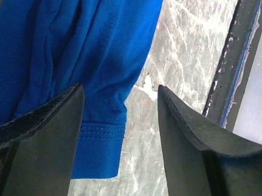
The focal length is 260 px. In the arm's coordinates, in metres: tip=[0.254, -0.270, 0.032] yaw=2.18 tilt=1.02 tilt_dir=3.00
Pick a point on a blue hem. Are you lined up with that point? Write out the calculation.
Blue hem: at (101, 150)
Spot straight below the gripper: (106, 86)
Gap right in the image: about -0.009 m
Gap up in the image: about -0.035 m
Image right, in the arm's axes = (cos(yaw), sin(yaw)) = (cos(2.18), sin(2.18)) = (-0.572, 0.820)
Image up, in the arm's axes = (-sin(yaw), cos(yaw)) = (-0.820, -0.572)
Move = gap right * image right + gap up * image up = -0.009 * (-0.572, 0.820) + (-0.035) * (-0.820, -0.572) = (0.034, 0.013) m
New position = tip + move = (0.254, -0.270) + (0.034, 0.013) = (0.288, -0.257) m
Distance to move = sqrt(0.034^2 + 0.013^2) = 0.036 m
Lined up (within 0.02 m)? 0.036 >= 0.02, so no
